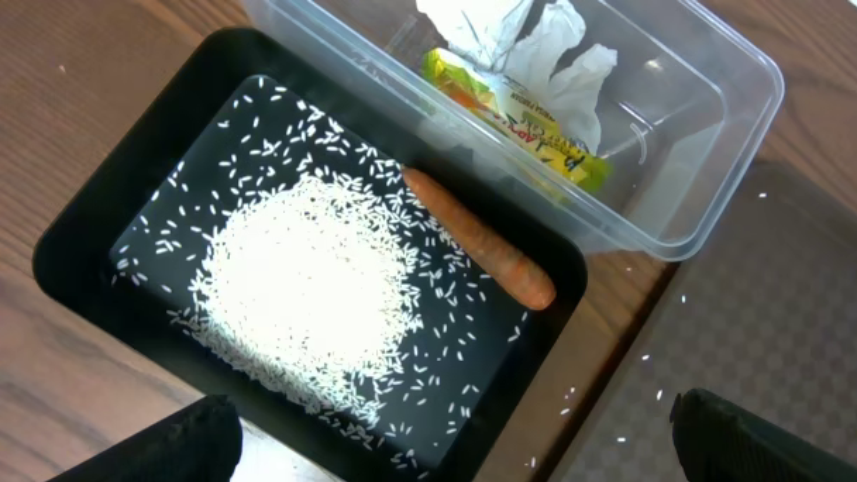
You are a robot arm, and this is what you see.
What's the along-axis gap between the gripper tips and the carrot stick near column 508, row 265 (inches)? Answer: 7.4 inches
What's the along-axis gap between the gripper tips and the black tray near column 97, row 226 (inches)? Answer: 7.0 inches
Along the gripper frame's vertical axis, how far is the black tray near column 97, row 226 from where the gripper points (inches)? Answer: Down 1.2 inches
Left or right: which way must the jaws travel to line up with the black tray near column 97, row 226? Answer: Left
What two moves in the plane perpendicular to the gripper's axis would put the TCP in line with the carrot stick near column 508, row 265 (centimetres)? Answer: Right 3.5 centimetres, down 6.2 centimetres
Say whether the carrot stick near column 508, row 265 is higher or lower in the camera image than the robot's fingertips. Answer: Higher
